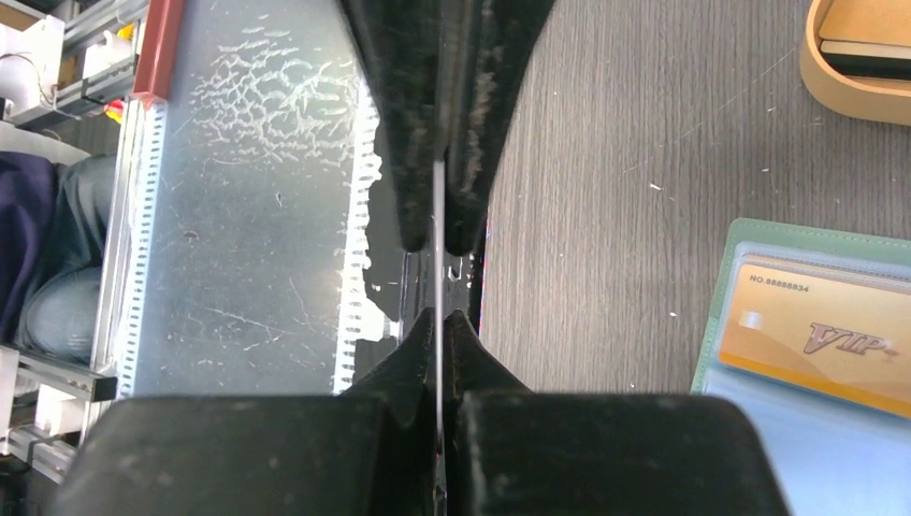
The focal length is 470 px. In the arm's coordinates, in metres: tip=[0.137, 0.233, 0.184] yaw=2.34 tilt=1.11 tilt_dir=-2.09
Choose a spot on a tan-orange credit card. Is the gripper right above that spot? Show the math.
Tan-orange credit card: pixel (818, 330)
Where the gripper would land: (575, 329)
Error right in the image ≈ 0.123 m
Error up in the image ≈ -0.002 m
Image right, in the arm's axes = (cos(yaw), sin(yaw)) = (cos(2.34), sin(2.34)) = (-0.696, 0.718)
Image up, in the arm's axes = (-sin(yaw), cos(yaw)) = (-0.718, -0.696)
Move = error right × image right + error up × image up = 0.123 × (-0.696, 0.718) + (-0.002) × (-0.718, -0.696) = (-0.084, 0.090) m
Goal = tip + move = (0.137, 0.233) + (-0.084, 0.090) = (0.053, 0.323) m
Distance to move = √((-0.084)² + 0.090²) = 0.123 m
Lined up (within 0.02 m)? 0.123 ≥ 0.02, so no
